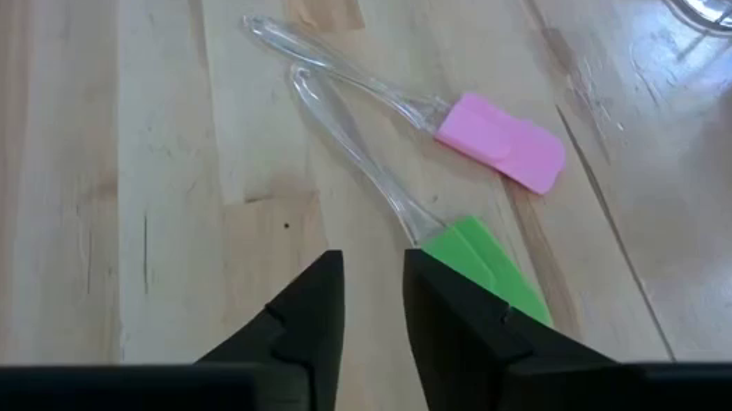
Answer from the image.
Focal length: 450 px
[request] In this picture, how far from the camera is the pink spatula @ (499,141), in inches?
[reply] around 8.8 inches
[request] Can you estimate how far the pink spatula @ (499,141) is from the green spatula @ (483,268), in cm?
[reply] around 6.5 centimeters
